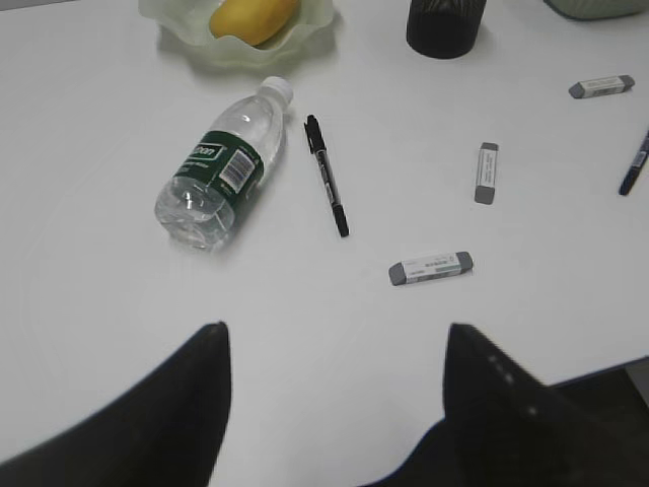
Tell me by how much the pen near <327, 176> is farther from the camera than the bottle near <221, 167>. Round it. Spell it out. Six centimetres
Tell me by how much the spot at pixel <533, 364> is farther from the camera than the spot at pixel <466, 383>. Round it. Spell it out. Twenty-five centimetres
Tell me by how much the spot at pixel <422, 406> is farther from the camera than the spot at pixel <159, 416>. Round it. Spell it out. Twenty-six centimetres
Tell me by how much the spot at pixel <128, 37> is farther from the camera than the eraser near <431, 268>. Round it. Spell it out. Eighteen centimetres
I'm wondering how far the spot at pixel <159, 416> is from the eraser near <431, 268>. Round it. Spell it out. Thirty-three centimetres
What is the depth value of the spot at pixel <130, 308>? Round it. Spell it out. Thirty-eight centimetres
